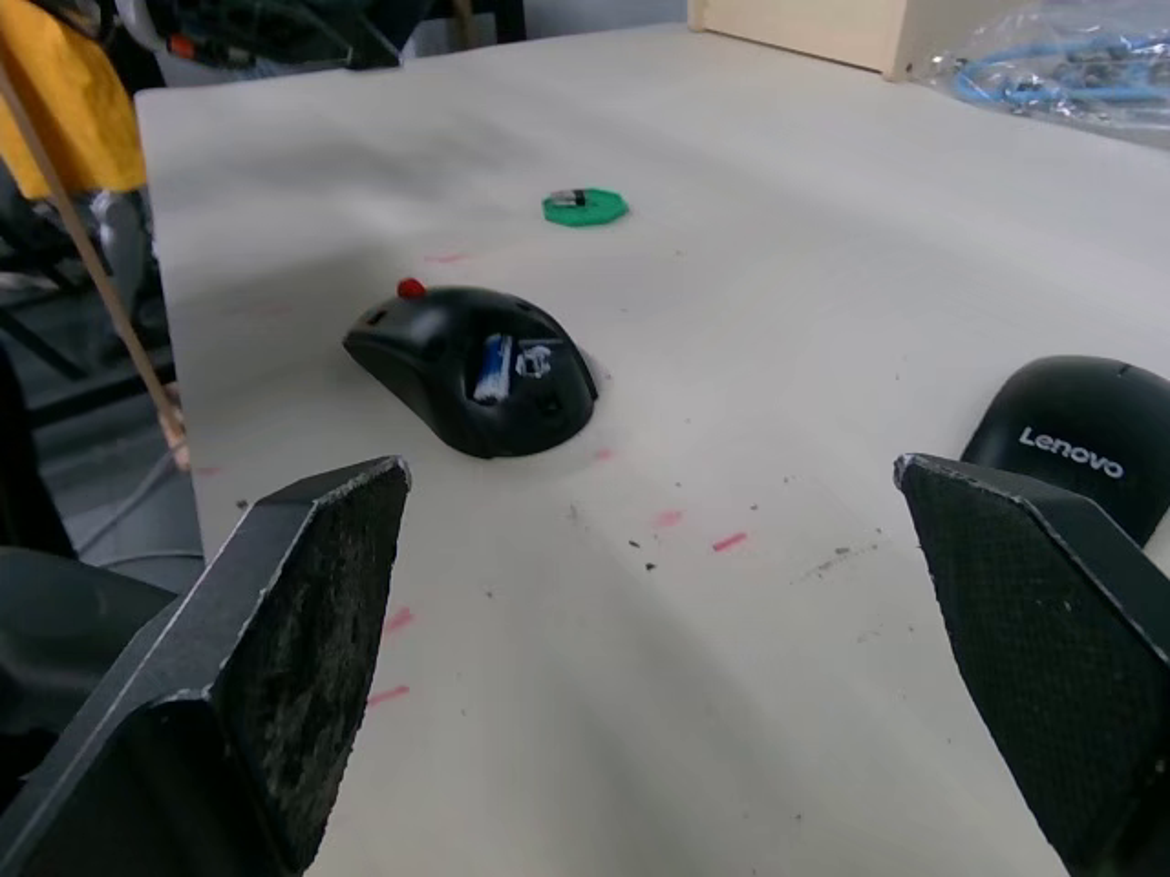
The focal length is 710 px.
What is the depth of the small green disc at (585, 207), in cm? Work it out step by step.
Actual size: about 4.7 cm
Edge pixels: (543, 207), (627, 207)
Size in pixels = 627 - 543 = 84 px
Distance = focal length * actual size / size in pixels = 710 * 4.7 / 84 = 39.7 cm
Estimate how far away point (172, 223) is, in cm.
41.8
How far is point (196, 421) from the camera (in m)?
0.264
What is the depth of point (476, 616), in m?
0.187
